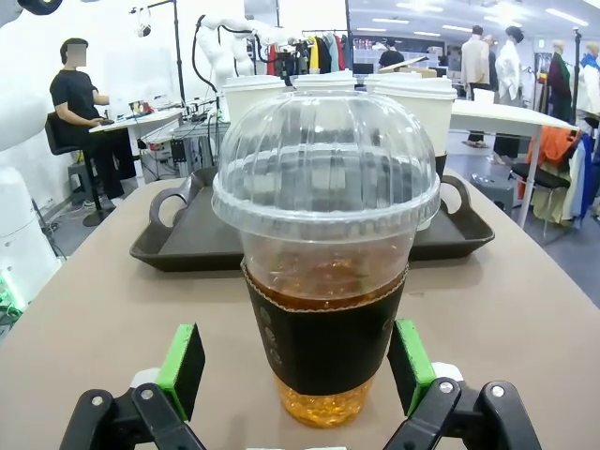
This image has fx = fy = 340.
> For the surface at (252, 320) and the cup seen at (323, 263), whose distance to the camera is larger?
surface at (252, 320)
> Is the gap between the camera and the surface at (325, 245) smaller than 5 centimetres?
No
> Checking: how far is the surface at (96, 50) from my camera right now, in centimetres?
259.6
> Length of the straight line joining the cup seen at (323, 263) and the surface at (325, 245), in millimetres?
10
